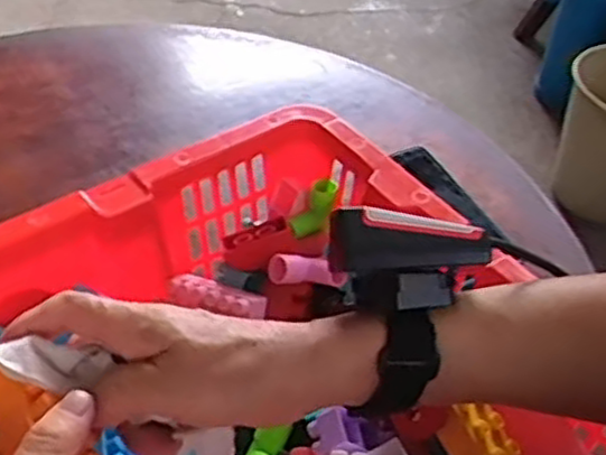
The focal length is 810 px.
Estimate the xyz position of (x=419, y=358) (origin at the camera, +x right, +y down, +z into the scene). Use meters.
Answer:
(0.052, 0.058, 0.361)

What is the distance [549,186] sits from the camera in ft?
4.63

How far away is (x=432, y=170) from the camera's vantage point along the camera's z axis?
0.74m

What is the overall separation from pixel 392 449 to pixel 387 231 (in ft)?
0.49

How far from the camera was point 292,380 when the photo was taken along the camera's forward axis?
1.166ft

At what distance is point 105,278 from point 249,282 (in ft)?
0.30

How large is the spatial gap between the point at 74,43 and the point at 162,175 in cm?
43.1

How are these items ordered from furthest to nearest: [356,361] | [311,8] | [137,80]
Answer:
[311,8] > [137,80] > [356,361]

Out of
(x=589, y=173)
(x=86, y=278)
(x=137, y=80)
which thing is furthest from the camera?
(x=589, y=173)

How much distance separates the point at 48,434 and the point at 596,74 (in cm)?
119.7

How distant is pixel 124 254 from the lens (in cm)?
51.0

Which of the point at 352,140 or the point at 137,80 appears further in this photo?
the point at 137,80

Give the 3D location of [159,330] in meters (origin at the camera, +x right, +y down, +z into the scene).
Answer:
(-0.062, 0.044, 0.351)

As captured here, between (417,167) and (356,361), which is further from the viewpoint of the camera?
(417,167)

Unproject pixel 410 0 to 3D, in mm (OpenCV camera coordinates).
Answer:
(248, -523, 1864)

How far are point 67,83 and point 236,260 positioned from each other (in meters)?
0.39

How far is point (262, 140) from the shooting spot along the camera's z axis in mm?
549

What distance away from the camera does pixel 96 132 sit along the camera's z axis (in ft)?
2.51

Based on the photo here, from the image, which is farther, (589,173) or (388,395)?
(589,173)

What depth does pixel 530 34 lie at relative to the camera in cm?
170.6

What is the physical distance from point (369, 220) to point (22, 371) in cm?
16.7

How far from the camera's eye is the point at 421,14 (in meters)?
1.85

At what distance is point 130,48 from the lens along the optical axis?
86.8cm
